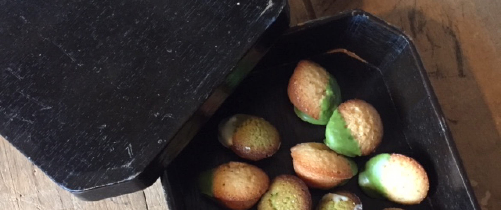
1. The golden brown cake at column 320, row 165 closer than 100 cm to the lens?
Yep.
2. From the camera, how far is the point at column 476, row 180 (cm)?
55.5
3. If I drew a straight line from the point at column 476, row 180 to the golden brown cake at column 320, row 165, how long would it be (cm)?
11.3
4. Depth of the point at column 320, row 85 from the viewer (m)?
0.561
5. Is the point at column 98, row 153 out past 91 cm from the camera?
Nope.
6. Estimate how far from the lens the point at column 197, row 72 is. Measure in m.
0.502
